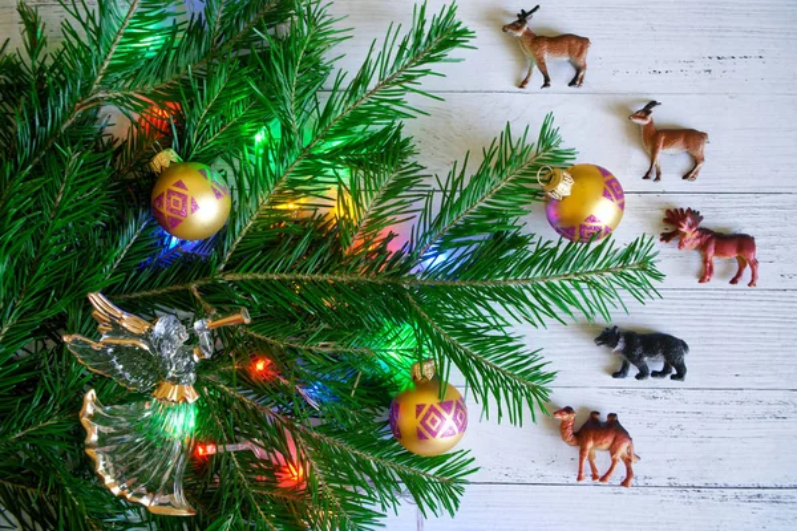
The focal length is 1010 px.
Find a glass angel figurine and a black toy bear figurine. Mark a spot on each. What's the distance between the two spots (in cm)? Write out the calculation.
Glass angel figurine: pixel (152, 424), depth ≈ 40.7 cm
Black toy bear figurine: pixel (644, 352), depth ≈ 53.2 cm
Difference across the image ≈ 23.0 cm
Depth difference = 53.2 - 40.7 = 12.5 cm
Total distance = √(difference across the image² + depth difference²) = √(23.0² + 12.5²) = 26.2 cm
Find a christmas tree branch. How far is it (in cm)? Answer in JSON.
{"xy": [489, 191], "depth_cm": 48.2}
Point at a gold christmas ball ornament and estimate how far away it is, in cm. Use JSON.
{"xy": [428, 414], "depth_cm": 49.2}
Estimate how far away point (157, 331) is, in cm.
38.5
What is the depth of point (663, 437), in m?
0.547
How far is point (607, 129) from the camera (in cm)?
54.2
